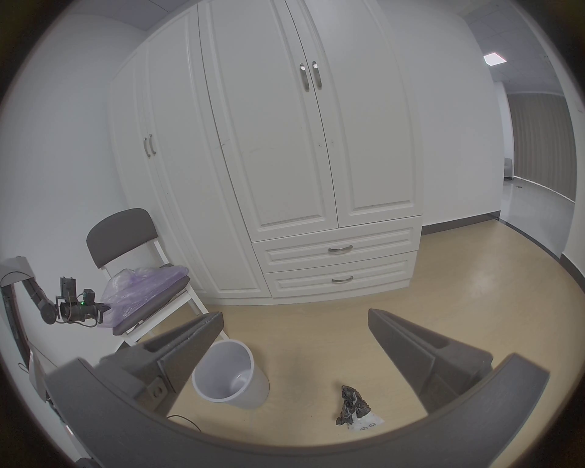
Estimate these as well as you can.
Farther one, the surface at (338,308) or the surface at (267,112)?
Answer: The surface at (338,308).
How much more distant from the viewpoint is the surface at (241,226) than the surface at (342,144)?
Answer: About 18.0 cm further away.
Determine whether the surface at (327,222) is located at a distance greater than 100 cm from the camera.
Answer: no
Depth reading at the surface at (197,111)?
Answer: About 48.7 cm.
